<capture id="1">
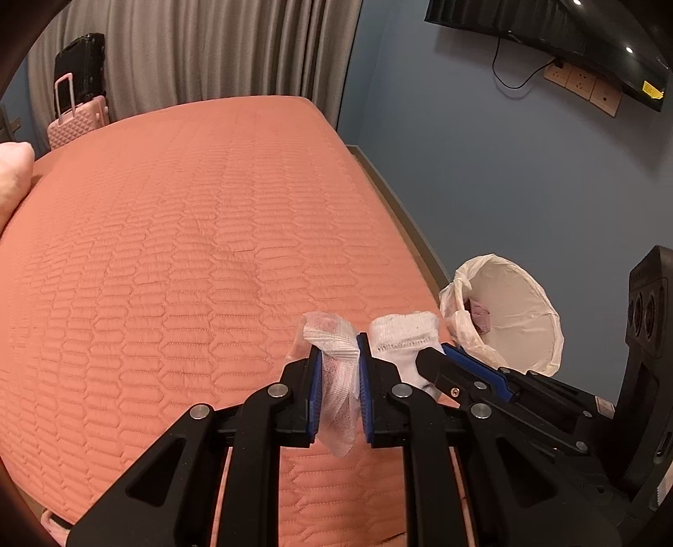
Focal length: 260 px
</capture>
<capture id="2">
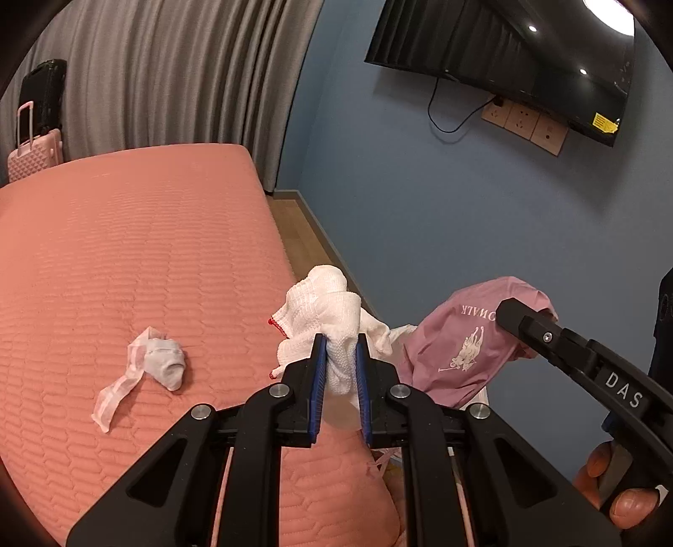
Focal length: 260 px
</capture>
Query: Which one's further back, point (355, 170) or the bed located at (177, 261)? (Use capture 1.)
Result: point (355, 170)
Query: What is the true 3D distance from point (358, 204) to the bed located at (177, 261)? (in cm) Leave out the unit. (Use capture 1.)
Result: 32.6
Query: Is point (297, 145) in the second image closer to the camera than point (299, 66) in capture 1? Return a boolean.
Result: False
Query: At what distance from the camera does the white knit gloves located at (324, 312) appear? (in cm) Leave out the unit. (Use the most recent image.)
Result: 12.9
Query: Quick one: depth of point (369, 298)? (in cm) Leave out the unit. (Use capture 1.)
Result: 33.9
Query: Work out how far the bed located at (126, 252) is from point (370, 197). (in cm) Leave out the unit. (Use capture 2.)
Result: 91.8
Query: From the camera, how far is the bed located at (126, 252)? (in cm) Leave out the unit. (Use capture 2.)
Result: 39.9
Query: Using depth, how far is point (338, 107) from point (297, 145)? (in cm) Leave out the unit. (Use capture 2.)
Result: 46.5
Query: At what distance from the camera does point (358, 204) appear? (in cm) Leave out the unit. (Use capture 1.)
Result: 46.9
